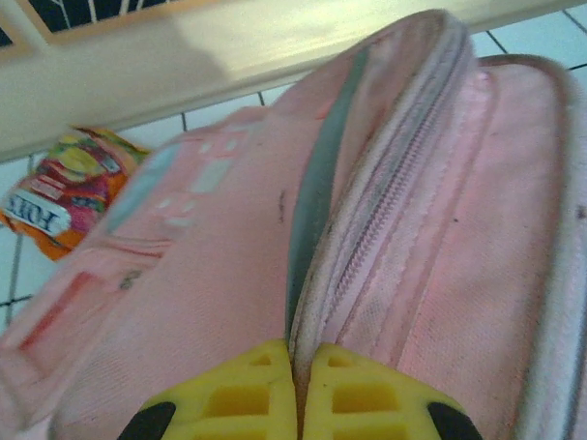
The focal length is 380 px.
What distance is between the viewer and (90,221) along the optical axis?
0.38 m

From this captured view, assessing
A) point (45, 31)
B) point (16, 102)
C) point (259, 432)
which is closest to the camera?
point (259, 432)

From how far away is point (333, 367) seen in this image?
0.08 meters

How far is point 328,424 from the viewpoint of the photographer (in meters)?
0.06

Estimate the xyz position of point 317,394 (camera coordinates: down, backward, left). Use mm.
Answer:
(31, -67, -4)

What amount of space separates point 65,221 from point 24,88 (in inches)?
7.39

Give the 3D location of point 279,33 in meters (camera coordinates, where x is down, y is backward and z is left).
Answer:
(-0.225, -0.460, 0.016)

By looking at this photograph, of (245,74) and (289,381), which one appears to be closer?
(289,381)

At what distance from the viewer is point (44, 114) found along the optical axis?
0.47 m

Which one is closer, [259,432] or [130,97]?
[259,432]

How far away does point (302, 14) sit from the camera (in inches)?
17.66

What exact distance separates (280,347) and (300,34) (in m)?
0.46

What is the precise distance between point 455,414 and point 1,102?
562 millimetres

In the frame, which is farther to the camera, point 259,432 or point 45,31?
point 45,31

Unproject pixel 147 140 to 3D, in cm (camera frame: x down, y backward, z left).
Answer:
(-9.7, -46.3, 17.8)

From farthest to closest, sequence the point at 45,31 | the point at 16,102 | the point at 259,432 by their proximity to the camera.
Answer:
the point at 16,102 > the point at 45,31 > the point at 259,432

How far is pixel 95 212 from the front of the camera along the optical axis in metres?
0.39

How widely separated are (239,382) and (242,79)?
0.48 meters

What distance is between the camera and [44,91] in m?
0.45

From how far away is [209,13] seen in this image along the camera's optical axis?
42.2cm

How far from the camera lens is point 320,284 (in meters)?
0.09

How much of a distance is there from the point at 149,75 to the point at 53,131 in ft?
0.49

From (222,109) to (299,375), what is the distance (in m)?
0.44
